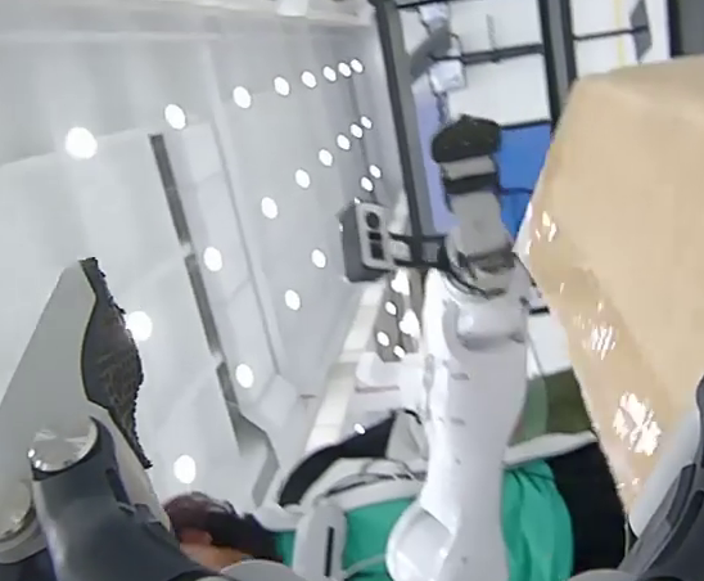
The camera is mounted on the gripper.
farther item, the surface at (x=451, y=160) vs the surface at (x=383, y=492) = surface at (x=383, y=492)
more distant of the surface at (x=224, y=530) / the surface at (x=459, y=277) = surface at (x=224, y=530)
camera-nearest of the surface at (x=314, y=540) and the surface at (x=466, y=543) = surface at (x=466, y=543)
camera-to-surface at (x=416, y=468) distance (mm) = 1076
